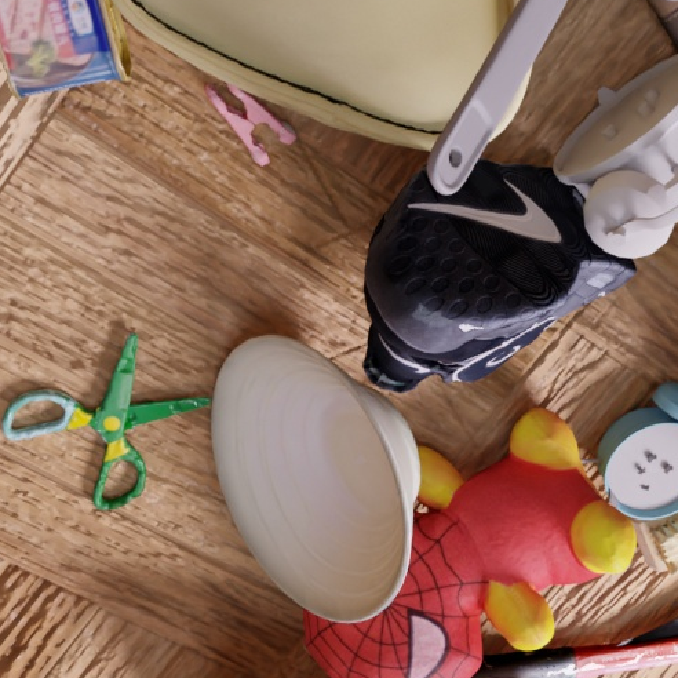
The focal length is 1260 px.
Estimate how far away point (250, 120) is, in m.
0.695
